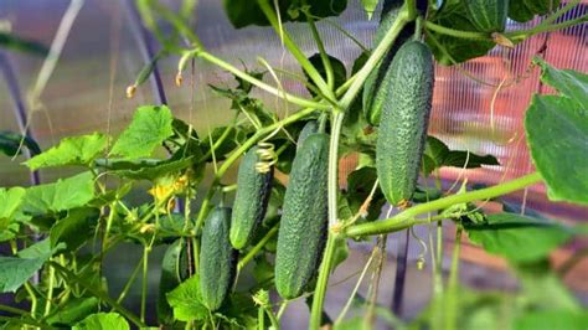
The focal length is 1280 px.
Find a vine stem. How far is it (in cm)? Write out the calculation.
Location: (439, 205)
Edges: (347, 235), (541, 178)
Size in the image = √((541 - 347)² + (235 - 178)²) = 202 px
Actual size ≈ 14.2 cm
Distance = focal length × actual size / size in the image = 1280 × 14.2 / 202 = 90.0 cm
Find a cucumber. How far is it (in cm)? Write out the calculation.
Location: (303, 218)
Edges: (290, 298), (316, 133)
Size in the image = √((316 - 290)² + (298 - 133)²) = 167 px
Actual size ≈ 12.2 cm
Distance = focal length × actual size / size in the image = 1280 × 12.2 / 167 = 93.5 cm
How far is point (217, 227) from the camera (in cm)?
105.0
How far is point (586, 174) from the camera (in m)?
0.766
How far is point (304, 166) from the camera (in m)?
0.927
